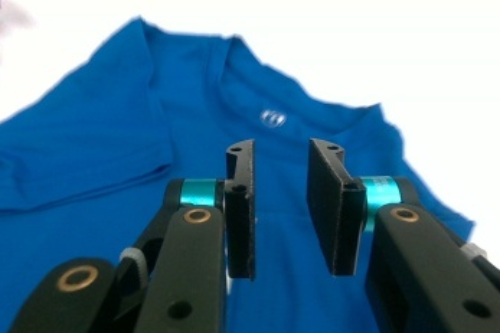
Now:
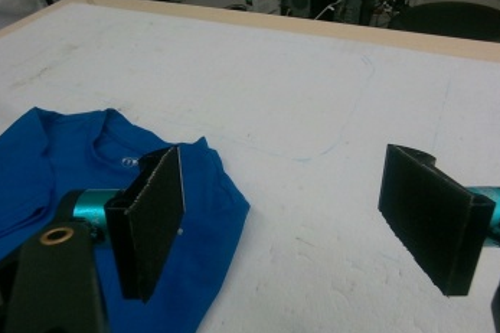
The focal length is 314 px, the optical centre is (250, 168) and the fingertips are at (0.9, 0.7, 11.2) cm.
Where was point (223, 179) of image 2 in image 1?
[407, 169]
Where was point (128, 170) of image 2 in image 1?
[273, 131]
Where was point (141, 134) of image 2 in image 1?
[279, 80]
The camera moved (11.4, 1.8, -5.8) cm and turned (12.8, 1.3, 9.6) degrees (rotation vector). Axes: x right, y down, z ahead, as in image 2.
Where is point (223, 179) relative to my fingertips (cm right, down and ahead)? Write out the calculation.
Same point in image 1: (407, 169)
Lens distortion: small
Corrected for the turn = (407, 169) rotated by (-12.8, -1.3, -9.6) degrees = (405, 213)
Disparity in x = 405 − 223 = 182 px
Pixels from centre = 405 − 250 = 155 px
Depth = (focal length × move right − pixels from centre × move ahead) / disparity = (314 × 11.4 − 155 × (-5.8)) / 182 = (3579.6 − (-899)) / 182 = 4478.6 / 182 = 24.6 cm
Right of the camera = (x − centre x) × depth / focal length = (223 − 250) × 24.6 / 314 = -2.1 cm
Down from the camera = (y − centre y) × depth / focal length = (179 − 168) × 24.6 / 314 = 0.9 cm
From the fingertips = (right, down, depth) − fingertips = (-2.1, 0.9, 24.6) − (0.9, 0.7, 11.2) = (-3.0, 0.2, 13.4) cm
Is that point where the fingertips would close? no
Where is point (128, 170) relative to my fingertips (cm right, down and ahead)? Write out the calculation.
Same point in image 1: (273, 131)
Lens distortion: small
Corrected for the turn = (273, 131) rotated by (-12.8, -1.3, -9.6) degrees = (265, 198)
Disparity in x = 265 − 128 = 137 px
Pixels from centre = 265 − 250 = 15 px
Depth = (focal length × move right − pixels from centre × move ahead) / disparity = (314 × 11.4 − 15 × (-5.8)) / 137 = (3579.6 − (-87)) / 137 = 3666.6 / 137 = 26.8 cm
Right of the camera = (x − centre x) × depth / focal length = (128 − 250) × 26.8 / 314 = -10.4 cm
Down from the camera = (y − centre y) × depth / focal length = (170 − 168) × 26.8 / 314 = 0.2 cm
From the fingertips = (right, down, depth) − fingertips = (-10.4, 0.2, 26.8) − (0.9, 0.7, 11.2) = (-11.3, -0.5, 15.6) cm
Is that point where the fingertips would close? no
